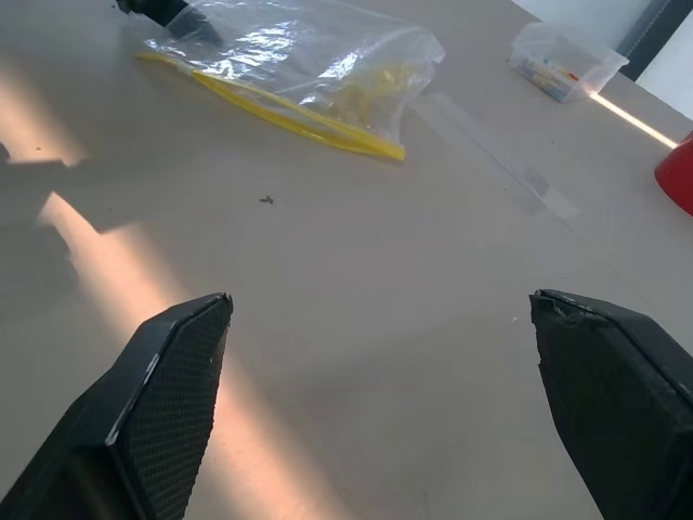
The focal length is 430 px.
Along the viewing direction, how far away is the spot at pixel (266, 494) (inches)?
6.4 inches.
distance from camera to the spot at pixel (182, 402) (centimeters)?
7.2 centimeters.
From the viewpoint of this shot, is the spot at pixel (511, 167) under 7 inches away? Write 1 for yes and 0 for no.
0
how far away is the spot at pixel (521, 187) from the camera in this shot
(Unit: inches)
14.4 inches.
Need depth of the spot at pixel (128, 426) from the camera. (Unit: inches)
2.2 inches.
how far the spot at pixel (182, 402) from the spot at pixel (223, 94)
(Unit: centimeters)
27.9 centimeters.
